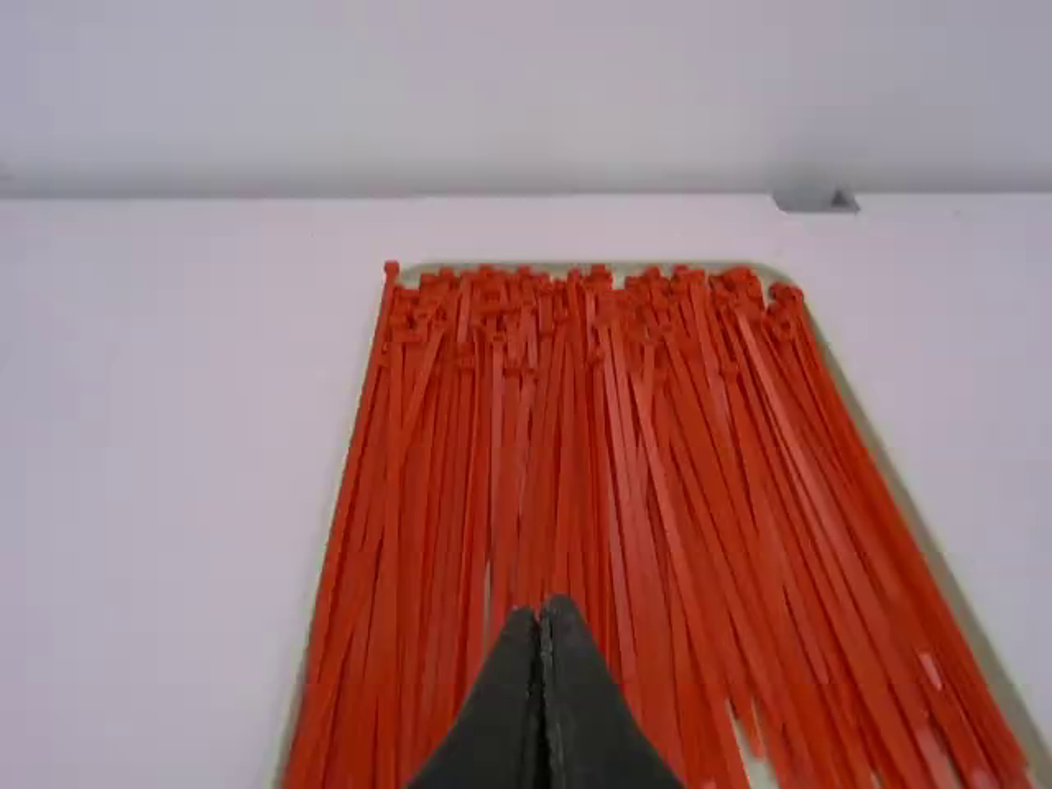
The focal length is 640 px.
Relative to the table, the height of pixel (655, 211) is 0cm.
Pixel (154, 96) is 7cm above the table.
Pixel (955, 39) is 11cm above the table.
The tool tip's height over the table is 15cm.
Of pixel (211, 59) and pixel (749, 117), pixel (749, 117) is lower.
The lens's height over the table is 25cm.
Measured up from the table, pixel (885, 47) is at 10cm.
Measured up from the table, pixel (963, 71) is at 9cm.
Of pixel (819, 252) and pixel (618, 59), pixel (819, 252) is lower.
